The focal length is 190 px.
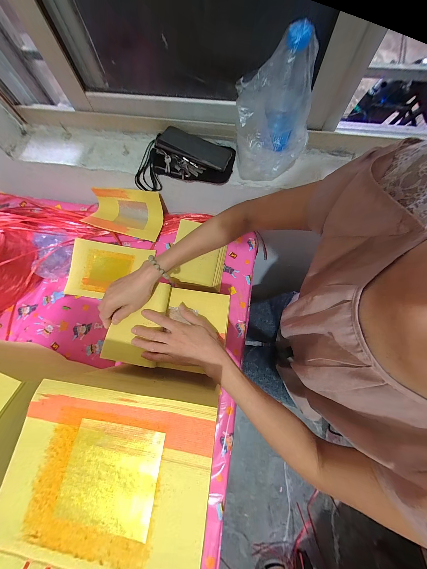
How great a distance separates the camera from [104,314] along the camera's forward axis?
0.353m

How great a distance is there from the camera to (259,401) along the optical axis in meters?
0.305

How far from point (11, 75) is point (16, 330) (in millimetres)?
677

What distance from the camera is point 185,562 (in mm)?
184

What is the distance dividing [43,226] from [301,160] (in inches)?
27.50

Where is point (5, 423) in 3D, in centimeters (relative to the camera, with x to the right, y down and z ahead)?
(-26.0, 17.5, 23.6)

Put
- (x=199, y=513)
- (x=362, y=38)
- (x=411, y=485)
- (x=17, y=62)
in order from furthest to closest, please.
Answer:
(x=17, y=62) → (x=362, y=38) → (x=199, y=513) → (x=411, y=485)

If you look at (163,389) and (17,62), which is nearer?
(163,389)

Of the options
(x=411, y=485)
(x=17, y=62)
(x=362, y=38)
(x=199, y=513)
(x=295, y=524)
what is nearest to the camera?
(x=411, y=485)

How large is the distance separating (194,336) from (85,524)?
0.771 ft

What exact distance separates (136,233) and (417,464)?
2.114ft

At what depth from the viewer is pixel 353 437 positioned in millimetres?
234

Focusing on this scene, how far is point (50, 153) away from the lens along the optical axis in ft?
1.718

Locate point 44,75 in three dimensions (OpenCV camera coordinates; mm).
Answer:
(-505, -626, 564)

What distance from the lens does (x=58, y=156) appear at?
1.704 ft

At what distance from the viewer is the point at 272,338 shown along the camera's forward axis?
660 millimetres

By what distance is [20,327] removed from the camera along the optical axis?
511 mm

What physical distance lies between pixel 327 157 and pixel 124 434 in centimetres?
65.3

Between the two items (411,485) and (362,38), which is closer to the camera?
(411,485)

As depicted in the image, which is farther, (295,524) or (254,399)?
(295,524)

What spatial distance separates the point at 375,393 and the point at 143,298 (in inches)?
13.77

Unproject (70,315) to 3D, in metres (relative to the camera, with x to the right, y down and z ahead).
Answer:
(-0.393, 0.086, 0.517)

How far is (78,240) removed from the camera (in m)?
0.544
